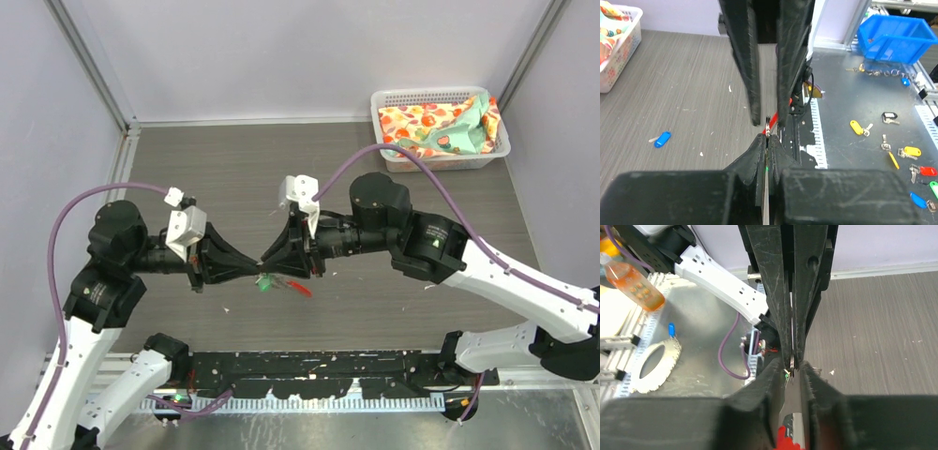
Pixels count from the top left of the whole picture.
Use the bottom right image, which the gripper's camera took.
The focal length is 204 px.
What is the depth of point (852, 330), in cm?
56.6
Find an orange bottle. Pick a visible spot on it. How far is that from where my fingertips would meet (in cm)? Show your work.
Where the fingertips would meet: pixel (790, 364), depth ≈ 14.9 cm
Orange bottle: pixel (630, 281), depth ≈ 58.7 cm
Ahead = object depth - fingertip depth = 58.7 - 14.9 = 43.8 cm
Right of the fingertips ≈ -47.6 cm
Down from the fingertips ≈ -19.0 cm
Total distance = √(ahead² + right² + down²) = √(43.8² + (-47.6)² + (-19.0)²) = 67.4 cm
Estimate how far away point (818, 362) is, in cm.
53.4
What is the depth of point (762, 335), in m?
0.486
